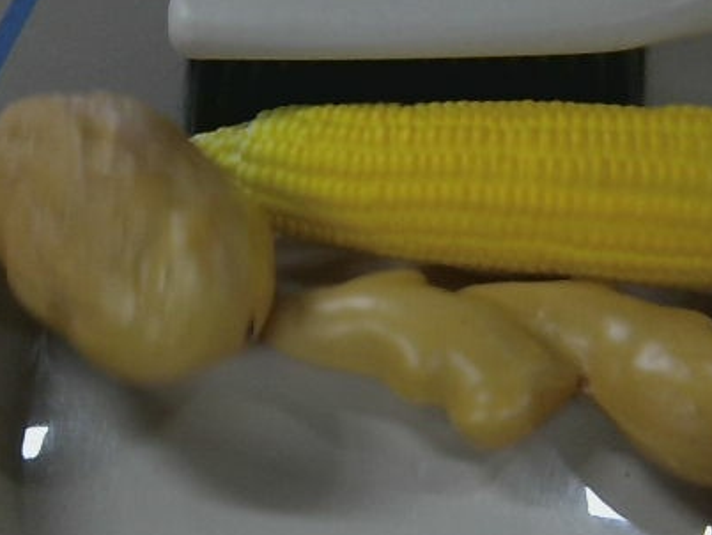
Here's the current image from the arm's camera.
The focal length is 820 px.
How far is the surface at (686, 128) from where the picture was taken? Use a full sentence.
In camera coordinates, the surface at (686, 128) has a depth of 8.3 in.
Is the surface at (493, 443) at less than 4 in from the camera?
No.
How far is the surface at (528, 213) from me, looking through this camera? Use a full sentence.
The surface at (528, 213) lies at roughly 8.1 in from the camera.
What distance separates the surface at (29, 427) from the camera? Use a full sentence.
In camera coordinates, the surface at (29, 427) has a depth of 8.7 in.
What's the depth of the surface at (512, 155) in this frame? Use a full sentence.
As far as I can tell, the surface at (512, 155) is 8.2 in from the camera.
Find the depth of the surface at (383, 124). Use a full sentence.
Relative to the camera, the surface at (383, 124) sits at a depth of 8.5 in.
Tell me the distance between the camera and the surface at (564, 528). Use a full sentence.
The camera is separated from the surface at (564, 528) by 8.3 in.
